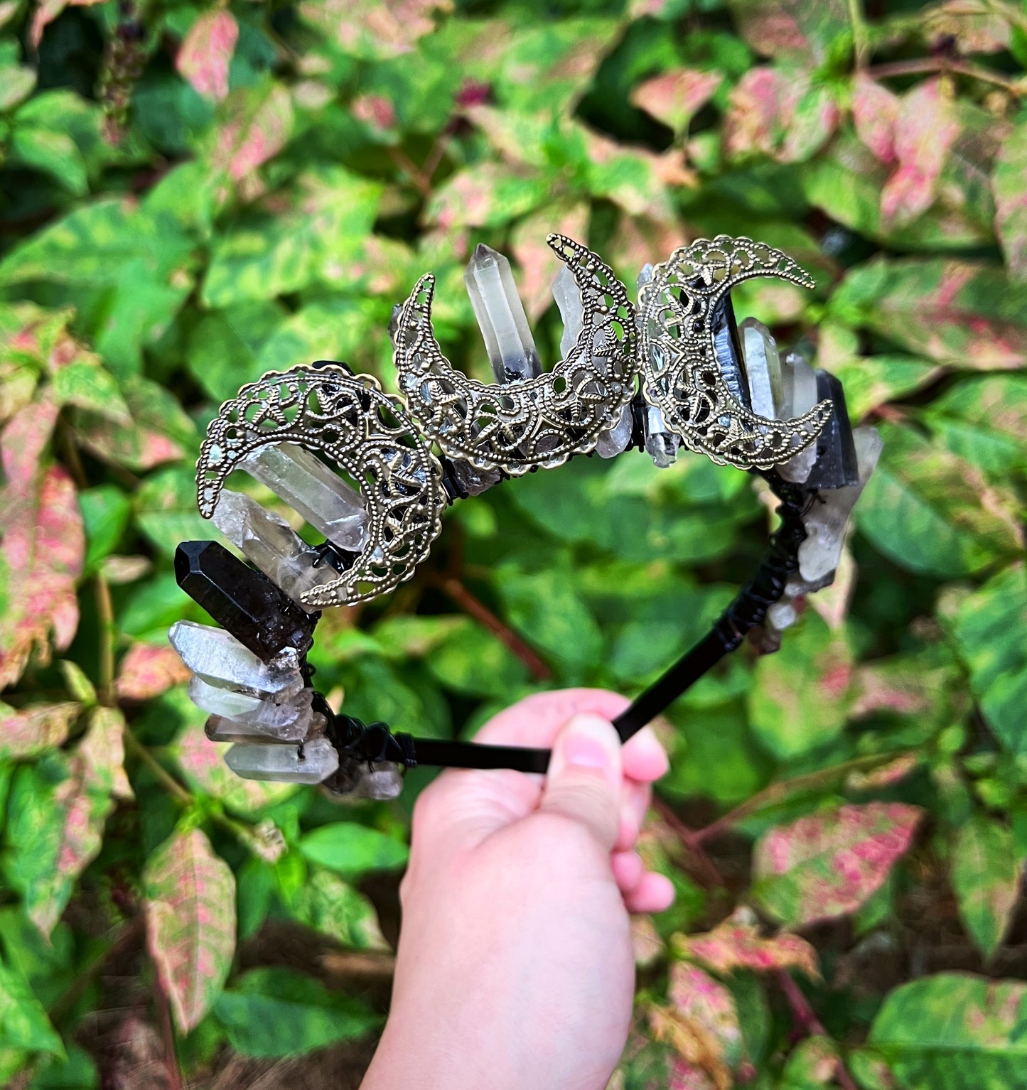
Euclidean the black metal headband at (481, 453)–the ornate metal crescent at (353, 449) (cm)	3.5
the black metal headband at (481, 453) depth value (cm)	36.3
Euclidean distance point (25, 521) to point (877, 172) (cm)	35.5
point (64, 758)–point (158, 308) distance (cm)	18.5
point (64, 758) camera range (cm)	46.5
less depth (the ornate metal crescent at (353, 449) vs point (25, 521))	ornate metal crescent at (353, 449)
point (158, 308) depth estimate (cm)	53.3
